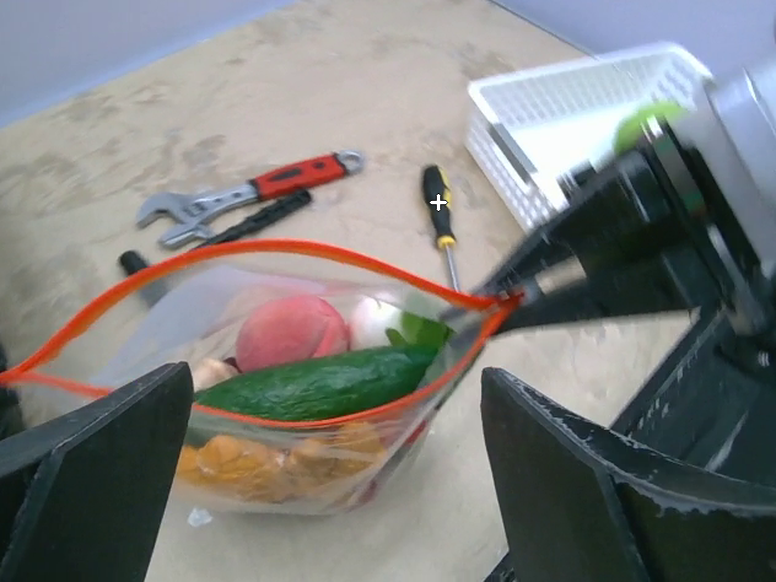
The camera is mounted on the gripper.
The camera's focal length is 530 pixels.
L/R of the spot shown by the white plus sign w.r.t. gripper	Right.
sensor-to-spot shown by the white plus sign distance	22 in.
